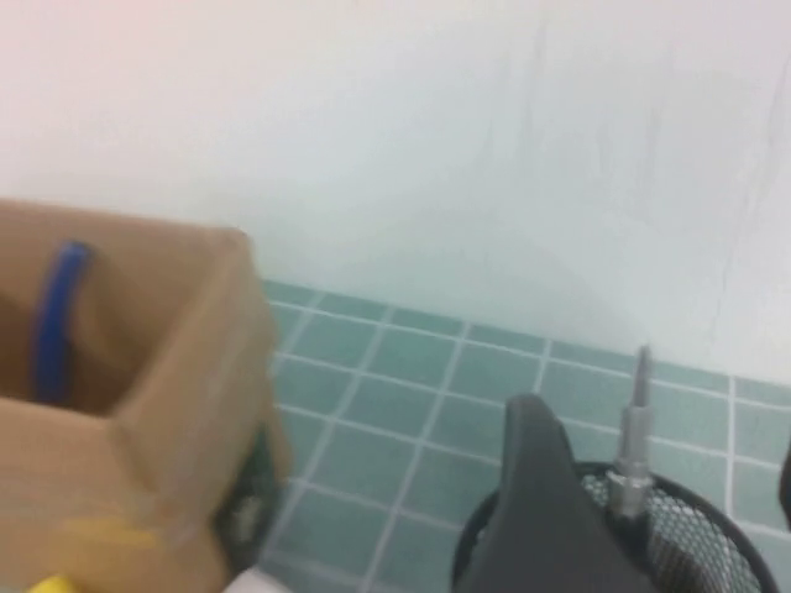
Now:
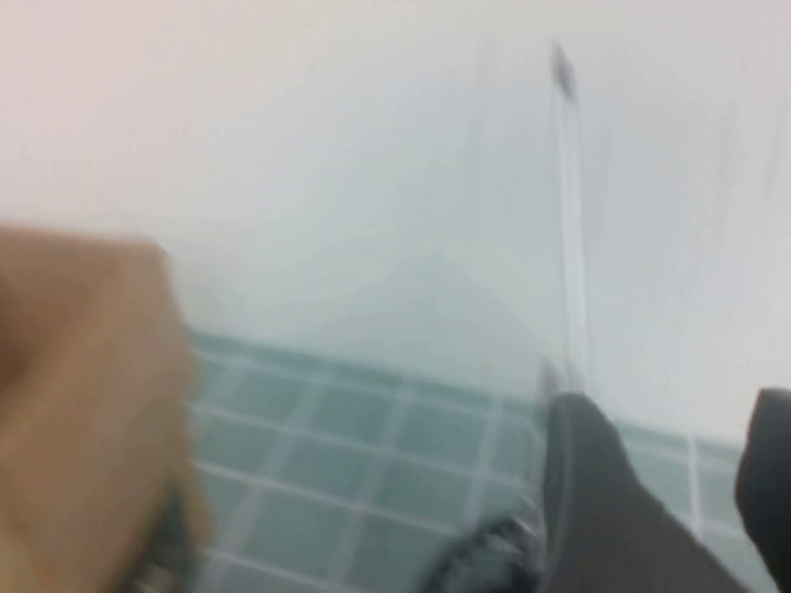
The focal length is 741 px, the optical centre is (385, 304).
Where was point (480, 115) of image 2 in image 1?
out of view
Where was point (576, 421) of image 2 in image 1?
on the gripper
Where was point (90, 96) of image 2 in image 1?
out of view
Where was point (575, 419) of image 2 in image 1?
on the gripper
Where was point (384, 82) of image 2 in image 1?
out of view
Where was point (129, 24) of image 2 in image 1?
out of view
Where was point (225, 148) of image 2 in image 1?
out of view
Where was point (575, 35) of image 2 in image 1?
out of view
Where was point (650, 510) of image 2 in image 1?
on the gripper
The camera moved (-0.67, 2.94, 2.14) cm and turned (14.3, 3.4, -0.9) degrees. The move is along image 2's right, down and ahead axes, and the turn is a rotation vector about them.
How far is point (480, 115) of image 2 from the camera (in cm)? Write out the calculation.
Same point in image 1: out of view, so can't triangulate
Depth by eye ≈ 42.9 cm
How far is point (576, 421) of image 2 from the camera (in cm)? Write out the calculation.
Same point in image 1: it moves with the camera, so can't triangulate
Depth by eye ≈ 10.5 cm
